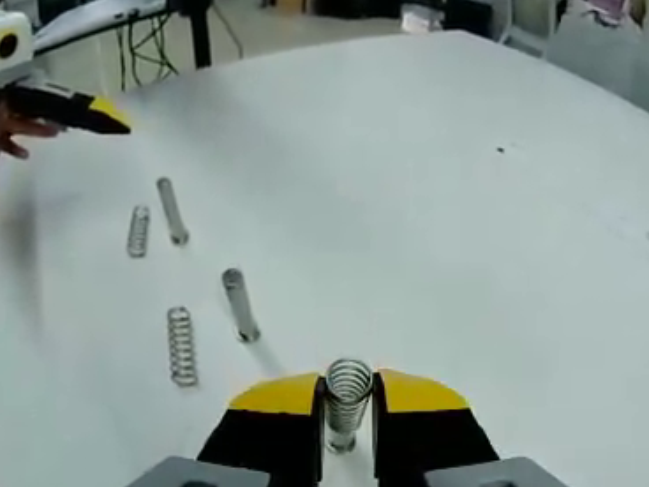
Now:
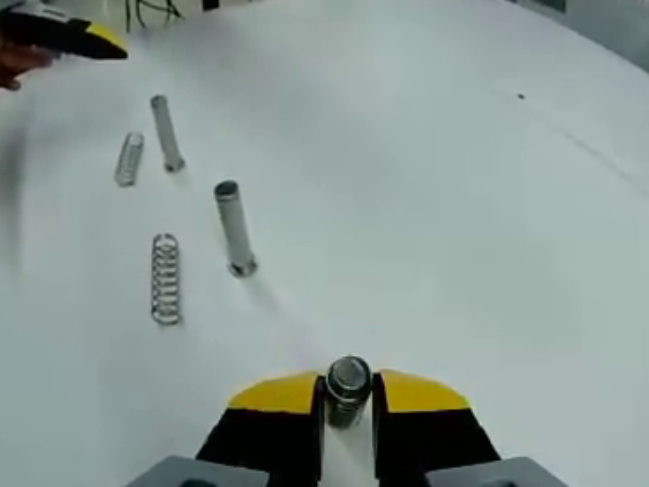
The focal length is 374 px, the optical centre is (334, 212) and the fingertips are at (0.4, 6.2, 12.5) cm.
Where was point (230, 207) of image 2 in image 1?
[236, 291]
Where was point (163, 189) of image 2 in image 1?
[171, 260]
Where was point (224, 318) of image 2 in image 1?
[235, 378]
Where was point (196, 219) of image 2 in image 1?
[202, 287]
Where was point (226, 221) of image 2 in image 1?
[232, 299]
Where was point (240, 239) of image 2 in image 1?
[245, 312]
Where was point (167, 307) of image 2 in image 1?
[185, 370]
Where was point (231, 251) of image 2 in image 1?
[238, 321]
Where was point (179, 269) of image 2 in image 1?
[192, 337]
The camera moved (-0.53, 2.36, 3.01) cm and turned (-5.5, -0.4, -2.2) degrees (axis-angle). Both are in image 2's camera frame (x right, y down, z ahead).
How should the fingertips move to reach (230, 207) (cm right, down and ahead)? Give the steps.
In image 1: (236, 291)
Lens distortion: too large to triangulate
Depth by eye ≈ 16.2 cm
Right of the camera ≈ -4.7 cm
Down from the camera ≈ -0.2 cm
Offset = (right, down, depth) - fingertips = (-4.7, -0.2, 16.2) - (0.4, 6.2, 12.5) = (-5.1, -6.4, 3.7) cm
Would closing now pinch that exact spot? no
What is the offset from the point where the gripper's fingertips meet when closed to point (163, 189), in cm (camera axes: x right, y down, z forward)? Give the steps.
In image 1: (171, 260)
Lens distortion: too large to triangulate
Depth by eye ≈ 24.6 cm
Right of the camera ≈ -12.2 cm
Down from the camera ≈ -1.6 cm
Offset = (right, down, depth) - fingertips = (-12.2, -1.6, 24.6) - (0.4, 6.2, 12.5) = (-12.6, -7.8, 12.1) cm
Would closing now pinch that exact spot? no
